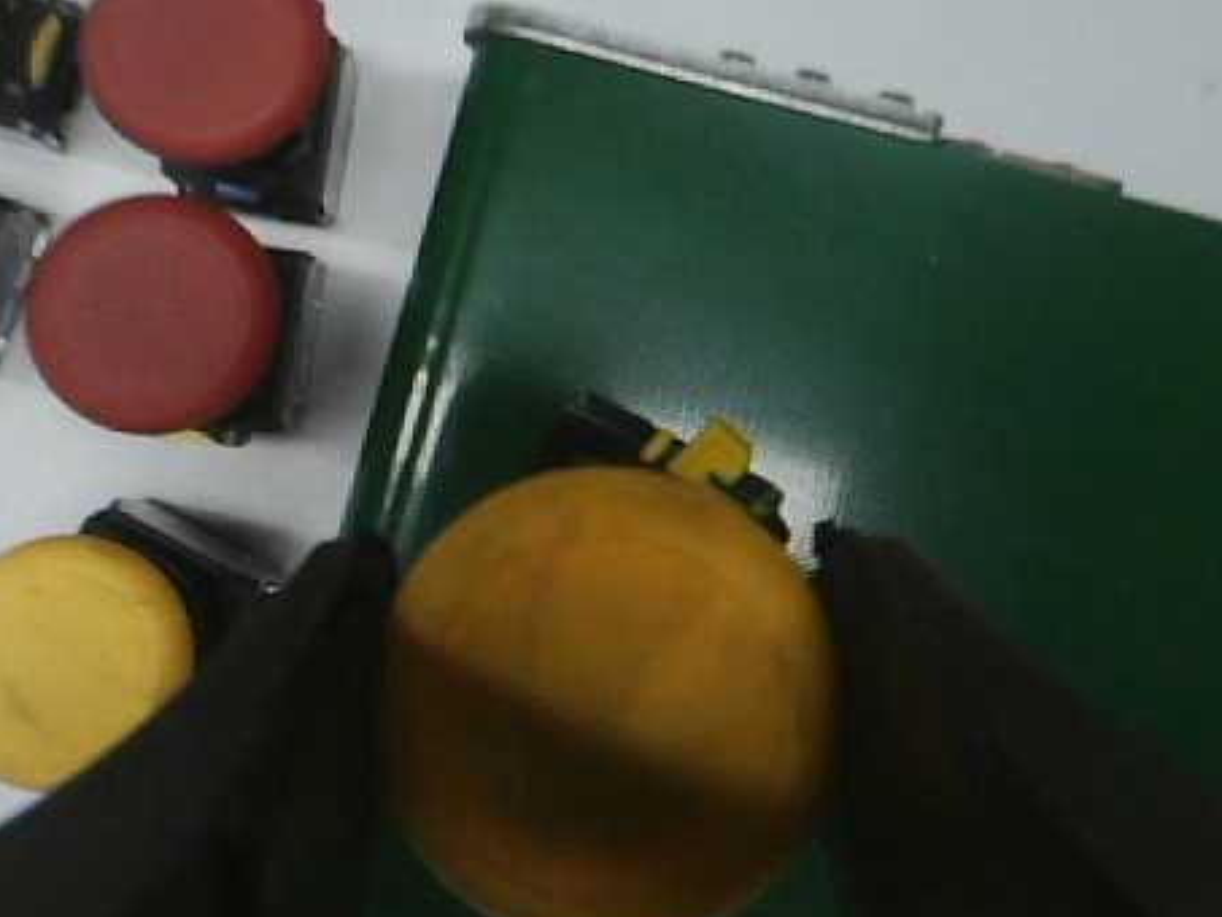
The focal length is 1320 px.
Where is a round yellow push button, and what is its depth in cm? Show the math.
Position in the image: (611, 670)
Edge pixels: (388, 696), (832, 722)
Size in the image = sqrt((832 - 388)**2 + (722 - 696)**2) = 445 px
True size ~ 3.8 cm
Distance from the camera = focal length * true size / size in the image = 1320 * 3.8 / 445 = 11.3 cm
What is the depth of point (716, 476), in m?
0.165
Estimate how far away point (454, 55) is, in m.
0.288
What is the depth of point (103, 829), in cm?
7.3
